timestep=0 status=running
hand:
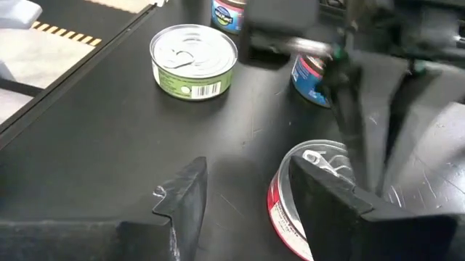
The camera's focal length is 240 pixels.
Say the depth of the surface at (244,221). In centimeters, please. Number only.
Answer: 17.5
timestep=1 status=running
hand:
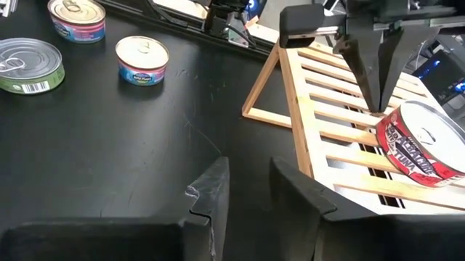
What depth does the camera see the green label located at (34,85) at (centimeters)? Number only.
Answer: 31.9
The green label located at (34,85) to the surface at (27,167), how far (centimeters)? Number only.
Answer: 11.8
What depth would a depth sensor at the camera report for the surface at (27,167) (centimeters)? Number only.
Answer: 27.6
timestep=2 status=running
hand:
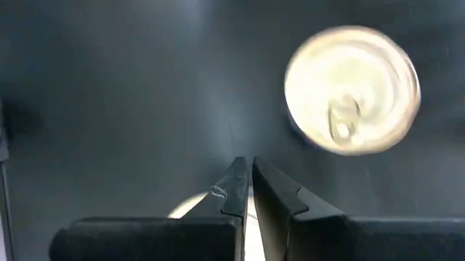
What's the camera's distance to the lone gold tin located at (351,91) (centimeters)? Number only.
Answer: 16.6
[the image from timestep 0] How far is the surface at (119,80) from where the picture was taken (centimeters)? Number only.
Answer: 24.3
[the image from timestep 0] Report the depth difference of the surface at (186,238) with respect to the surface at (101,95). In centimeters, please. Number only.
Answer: -15.6
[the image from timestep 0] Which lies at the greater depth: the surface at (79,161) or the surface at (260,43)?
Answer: surface at (79,161)
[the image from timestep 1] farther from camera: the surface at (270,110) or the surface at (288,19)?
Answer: surface at (270,110)
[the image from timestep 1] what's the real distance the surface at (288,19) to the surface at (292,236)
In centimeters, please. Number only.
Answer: 19.3
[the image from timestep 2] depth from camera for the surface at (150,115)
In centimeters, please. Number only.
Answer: 23.1
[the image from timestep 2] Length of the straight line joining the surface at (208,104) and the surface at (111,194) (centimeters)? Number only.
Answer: 12.9
